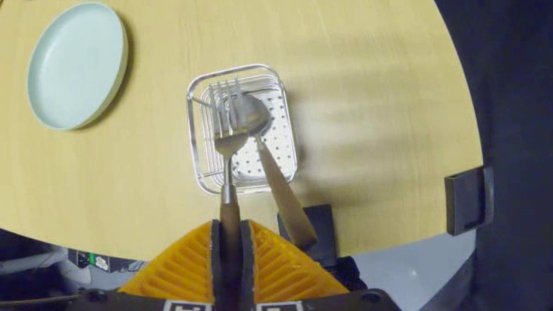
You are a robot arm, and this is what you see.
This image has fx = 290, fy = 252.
> What's the depth of the spot at pixel (483, 92) in this frame? No need to be exact. Answer in a sentence.
The distance between the lens and the spot at pixel (483, 92) is 0.70 meters.
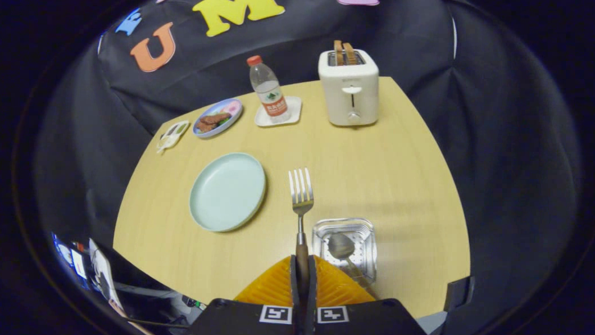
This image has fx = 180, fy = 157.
> What's the depth of the spot at pixel (276, 129) in this frame? No need to be exact. Answer in a sentence.
The distance between the lens and the spot at pixel (276, 129) is 0.49 meters.
